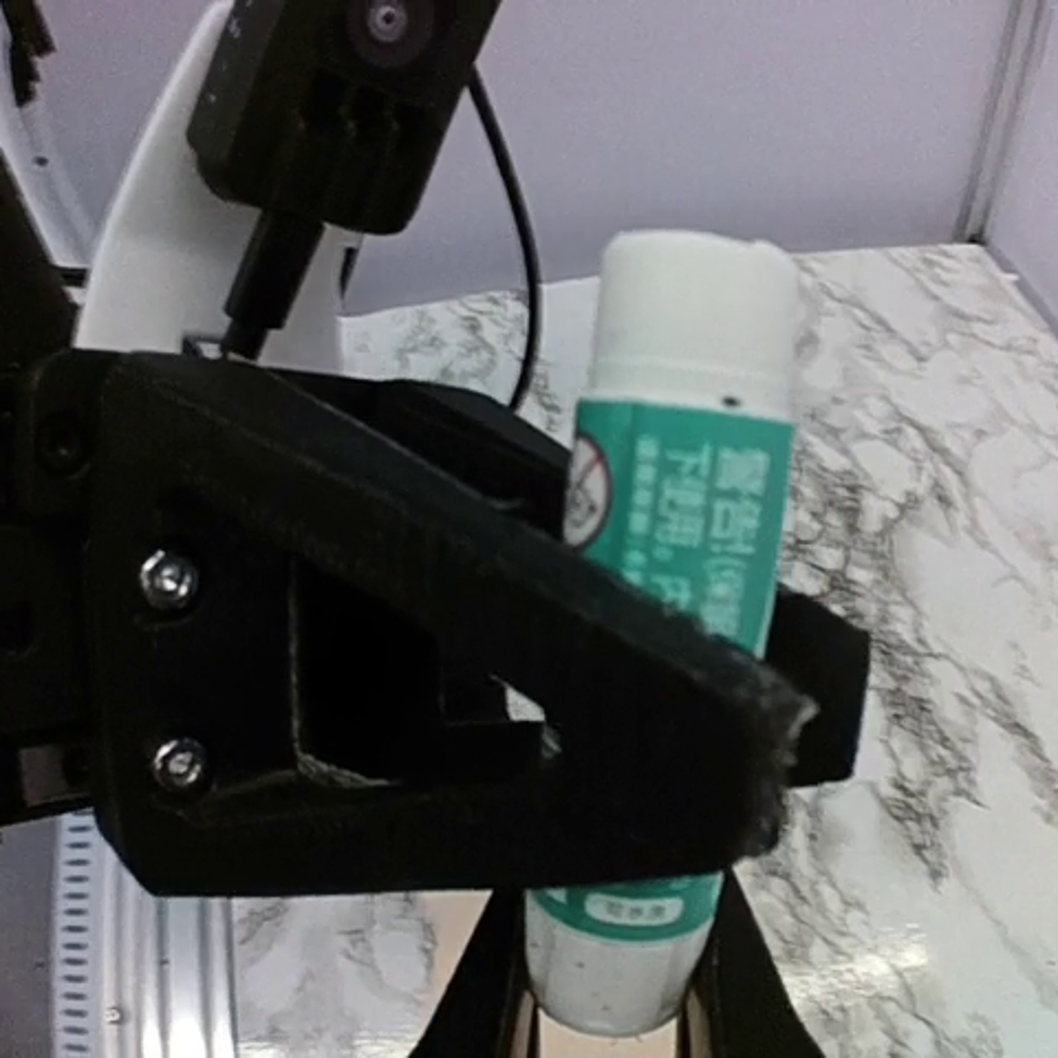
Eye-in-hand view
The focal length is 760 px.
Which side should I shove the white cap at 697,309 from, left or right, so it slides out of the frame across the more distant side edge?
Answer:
right
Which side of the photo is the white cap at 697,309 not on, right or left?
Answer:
left
